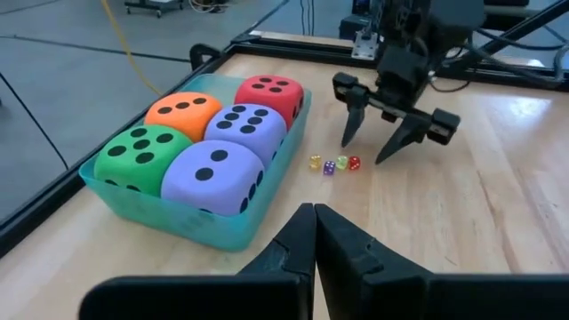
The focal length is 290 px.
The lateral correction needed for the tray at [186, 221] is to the left.
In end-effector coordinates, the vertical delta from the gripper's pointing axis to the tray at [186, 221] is 8.7cm down.
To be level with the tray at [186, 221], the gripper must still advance 13.6cm.
